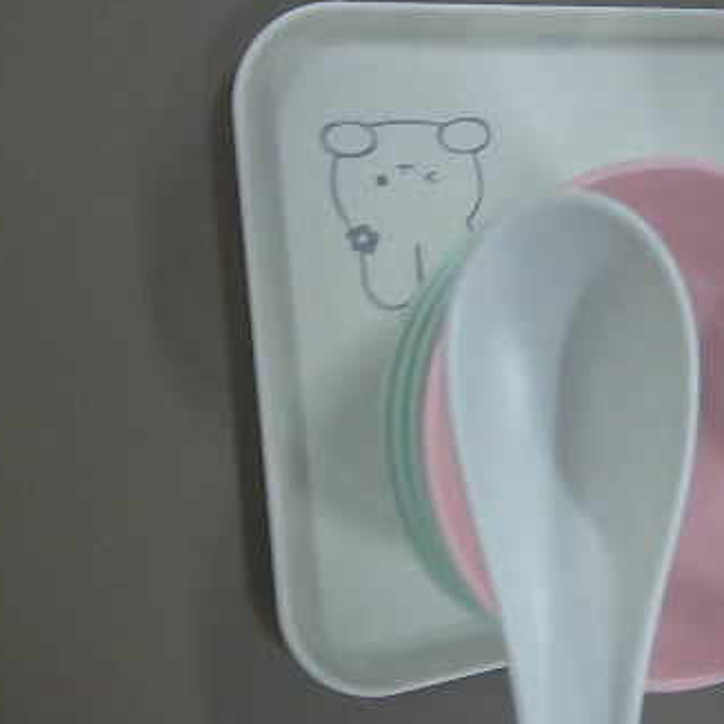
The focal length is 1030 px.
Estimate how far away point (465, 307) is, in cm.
16.8
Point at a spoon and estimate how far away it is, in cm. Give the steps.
Pixel: (574, 371)
Opposite edges: (476, 523), (678, 523)
Size in the image = 678 − 476 = 202 px
Physical size ≈ 3.1 cm
Distance = focal length × physical size ÷ size in the image = 1030 × 3.1 ÷ 202 = 15.8 cm
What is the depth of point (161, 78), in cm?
32.2
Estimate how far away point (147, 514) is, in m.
0.315
